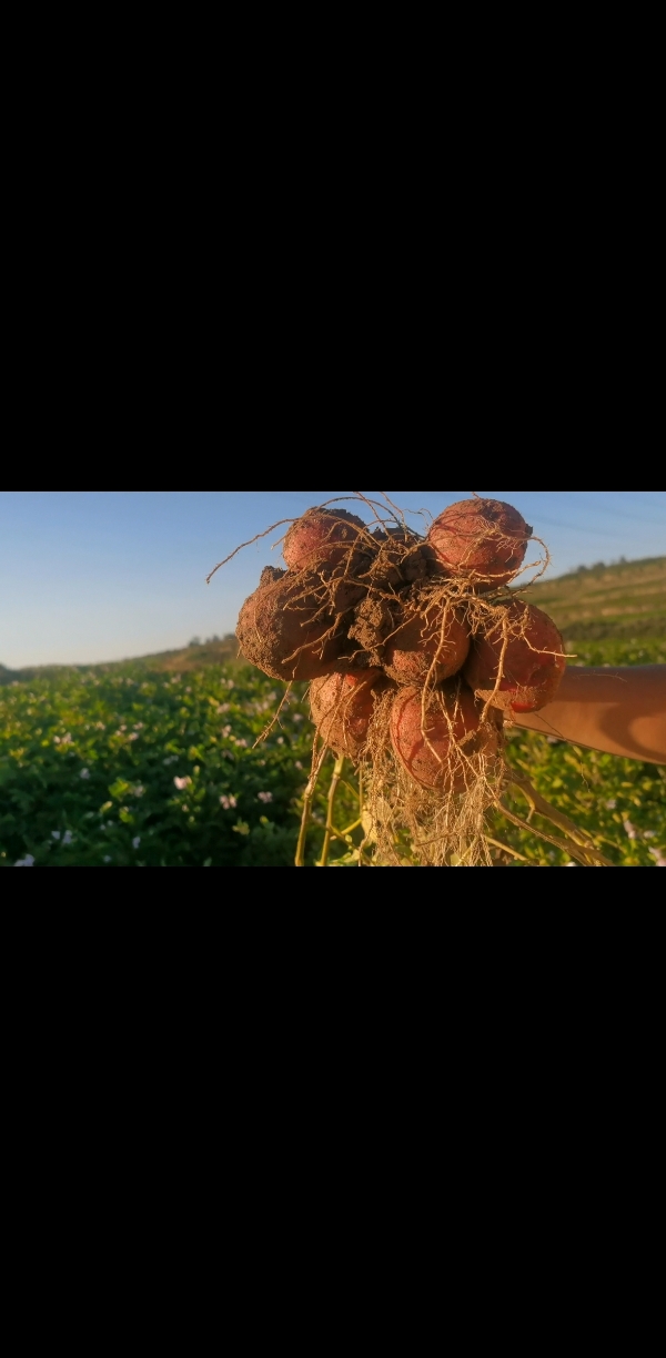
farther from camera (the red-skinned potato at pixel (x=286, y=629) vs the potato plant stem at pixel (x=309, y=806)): the potato plant stem
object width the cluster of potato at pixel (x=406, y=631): 0.194 m
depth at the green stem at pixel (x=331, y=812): 0.659 m
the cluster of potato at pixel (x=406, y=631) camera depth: 0.565 m
